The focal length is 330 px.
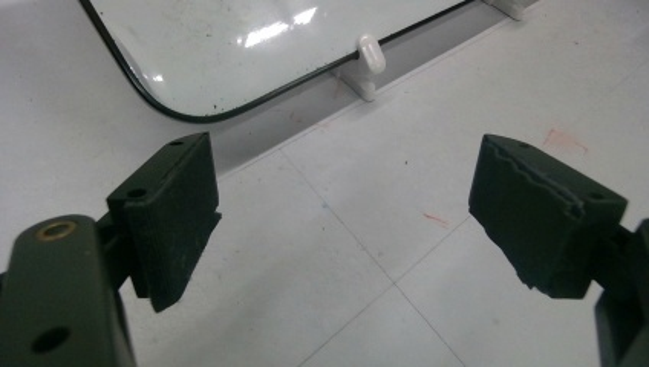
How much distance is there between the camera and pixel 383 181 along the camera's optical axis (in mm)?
180

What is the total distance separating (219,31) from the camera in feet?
0.493

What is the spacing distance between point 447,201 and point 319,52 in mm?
105

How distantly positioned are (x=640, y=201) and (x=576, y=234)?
18.4cm

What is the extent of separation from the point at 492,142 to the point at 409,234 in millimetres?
85

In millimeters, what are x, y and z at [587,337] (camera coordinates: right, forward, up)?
(119, 148, -70)

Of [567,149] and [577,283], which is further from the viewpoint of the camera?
[567,149]

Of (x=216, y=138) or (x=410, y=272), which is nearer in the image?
(x=410, y=272)

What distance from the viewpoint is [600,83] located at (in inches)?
9.67

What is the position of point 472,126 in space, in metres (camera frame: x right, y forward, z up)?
(0.094, 0.209, 0.036)

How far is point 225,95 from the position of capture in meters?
0.153

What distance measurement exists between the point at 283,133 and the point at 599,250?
0.498ft

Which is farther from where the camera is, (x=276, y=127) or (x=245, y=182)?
(x=276, y=127)

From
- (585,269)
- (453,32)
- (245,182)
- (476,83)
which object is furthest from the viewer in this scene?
(453,32)

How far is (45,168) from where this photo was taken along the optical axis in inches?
6.44

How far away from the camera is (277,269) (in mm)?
149

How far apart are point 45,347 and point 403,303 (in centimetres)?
12.9

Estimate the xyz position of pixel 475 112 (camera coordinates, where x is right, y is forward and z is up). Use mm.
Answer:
(99, 216, 46)

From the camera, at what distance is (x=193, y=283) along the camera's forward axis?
142 millimetres

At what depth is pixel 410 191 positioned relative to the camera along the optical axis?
179 millimetres

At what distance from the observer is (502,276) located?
0.522 ft

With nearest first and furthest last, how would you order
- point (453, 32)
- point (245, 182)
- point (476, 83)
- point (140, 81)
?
point (140, 81) → point (245, 182) → point (476, 83) → point (453, 32)

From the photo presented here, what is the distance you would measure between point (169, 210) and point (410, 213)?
12.6 centimetres
